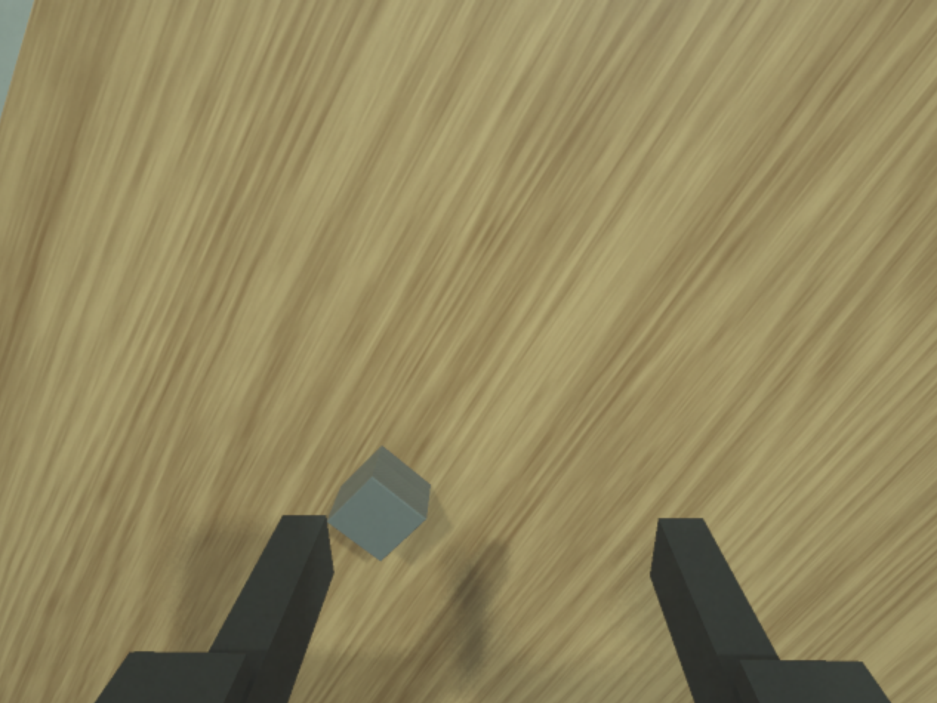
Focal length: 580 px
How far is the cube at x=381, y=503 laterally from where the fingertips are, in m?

Approximately 0.045m to the left.

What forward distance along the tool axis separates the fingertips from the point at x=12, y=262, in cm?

Around 10.3cm to go.

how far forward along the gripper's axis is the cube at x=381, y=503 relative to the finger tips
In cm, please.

Roughly 7.4cm.

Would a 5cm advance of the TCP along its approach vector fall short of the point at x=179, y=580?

yes

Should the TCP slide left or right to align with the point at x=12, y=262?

That's left.

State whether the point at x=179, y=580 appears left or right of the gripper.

Hmm, left.

